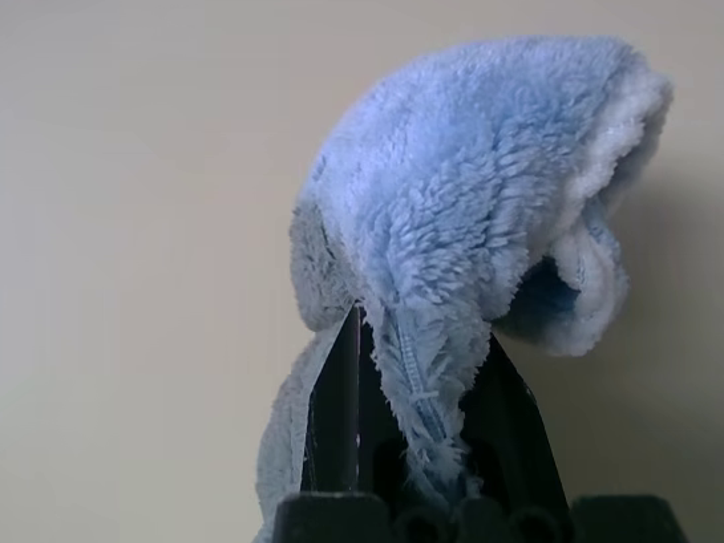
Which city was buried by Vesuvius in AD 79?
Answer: Pompeii was buried by the eruption of Vesuvius in AD 79.
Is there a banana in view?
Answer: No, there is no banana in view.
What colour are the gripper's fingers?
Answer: The gripper's fingers are black.
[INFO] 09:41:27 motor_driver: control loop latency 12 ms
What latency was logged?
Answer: The logged control loop latency was 12 ms.
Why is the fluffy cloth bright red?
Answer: It's light blue, not red.
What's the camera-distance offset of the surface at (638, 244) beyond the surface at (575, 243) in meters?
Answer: around 0.097 m
